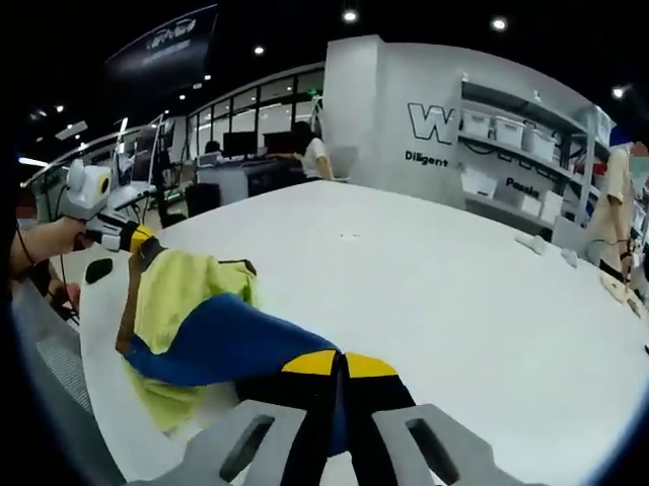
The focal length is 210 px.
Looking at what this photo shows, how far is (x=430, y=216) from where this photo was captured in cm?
69.9

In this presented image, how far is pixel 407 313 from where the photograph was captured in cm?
28.5

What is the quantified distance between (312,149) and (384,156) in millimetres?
992

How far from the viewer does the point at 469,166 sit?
5.543ft

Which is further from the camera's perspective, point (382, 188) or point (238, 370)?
point (382, 188)

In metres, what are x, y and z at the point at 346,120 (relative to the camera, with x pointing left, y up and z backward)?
(-0.116, 1.565, -2.171)

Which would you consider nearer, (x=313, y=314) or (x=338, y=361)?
(x=338, y=361)

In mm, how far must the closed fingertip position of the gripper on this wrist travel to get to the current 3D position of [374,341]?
129

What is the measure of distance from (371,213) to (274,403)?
0.65 metres

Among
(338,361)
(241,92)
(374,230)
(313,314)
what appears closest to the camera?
(338,361)

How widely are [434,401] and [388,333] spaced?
0.11 meters

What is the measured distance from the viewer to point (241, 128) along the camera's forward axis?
378.4 cm

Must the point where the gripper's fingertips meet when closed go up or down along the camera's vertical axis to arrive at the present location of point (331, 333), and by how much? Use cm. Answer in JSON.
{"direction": "down", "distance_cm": 4.2}

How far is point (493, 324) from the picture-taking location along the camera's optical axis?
25.5 centimetres

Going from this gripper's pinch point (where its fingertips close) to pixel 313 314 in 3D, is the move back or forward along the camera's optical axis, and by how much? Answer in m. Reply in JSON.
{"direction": "forward", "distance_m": 0.149}

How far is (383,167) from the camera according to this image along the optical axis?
2.48m

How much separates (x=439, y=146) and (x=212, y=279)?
8.538ft

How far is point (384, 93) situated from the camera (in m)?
2.05

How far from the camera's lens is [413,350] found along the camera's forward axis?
0.745 feet

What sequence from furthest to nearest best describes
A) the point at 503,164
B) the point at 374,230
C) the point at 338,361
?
the point at 503,164 → the point at 374,230 → the point at 338,361

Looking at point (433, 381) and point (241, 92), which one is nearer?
point (433, 381)

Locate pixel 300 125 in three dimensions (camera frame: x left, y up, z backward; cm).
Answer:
(36.8, 133.1, -190.1)

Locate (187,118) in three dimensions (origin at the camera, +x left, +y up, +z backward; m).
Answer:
(4.259, 3.856, -4.068)

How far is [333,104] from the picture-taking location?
214.7 cm

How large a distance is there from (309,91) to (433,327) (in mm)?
3887

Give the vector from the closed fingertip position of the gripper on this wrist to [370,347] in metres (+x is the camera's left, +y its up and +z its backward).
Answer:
(-0.029, -0.055, -0.105)

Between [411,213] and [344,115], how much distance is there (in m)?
2.08
